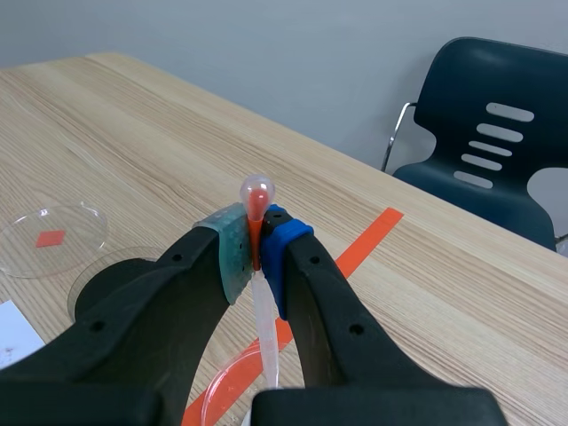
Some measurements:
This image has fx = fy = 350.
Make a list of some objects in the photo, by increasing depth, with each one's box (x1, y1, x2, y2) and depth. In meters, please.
clear petri dish: [201, 342, 268, 426]; 0.231 m
orange tape strip: [182, 208, 404, 426]; 0.238 m
white paper: [0, 301, 44, 369]; 0.241 m
clear petri dish: [0, 202, 107, 278]; 0.311 m
clear petri dish: [67, 247, 165, 321]; 0.316 m
dark blue chair: [382, 38, 568, 249]; 0.801 m

